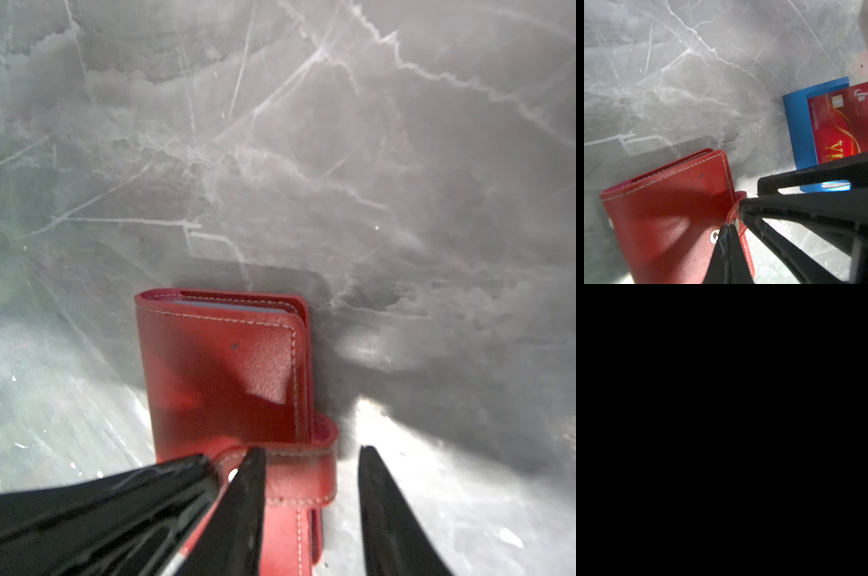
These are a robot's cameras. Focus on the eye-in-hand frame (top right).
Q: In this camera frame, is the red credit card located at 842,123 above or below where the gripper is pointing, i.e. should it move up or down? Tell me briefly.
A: Up, in the image.
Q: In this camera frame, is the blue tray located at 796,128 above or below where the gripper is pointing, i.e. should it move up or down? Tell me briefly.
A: Up, in the image.
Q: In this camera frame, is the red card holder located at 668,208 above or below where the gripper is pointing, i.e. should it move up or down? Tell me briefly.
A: Up, in the image.
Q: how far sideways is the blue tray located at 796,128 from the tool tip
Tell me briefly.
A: Maybe 6.8 cm to the right.
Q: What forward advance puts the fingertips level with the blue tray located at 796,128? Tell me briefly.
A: 9.5 cm forward.
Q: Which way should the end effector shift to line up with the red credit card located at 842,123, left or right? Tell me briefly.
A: For the red credit card located at 842,123, it's right.
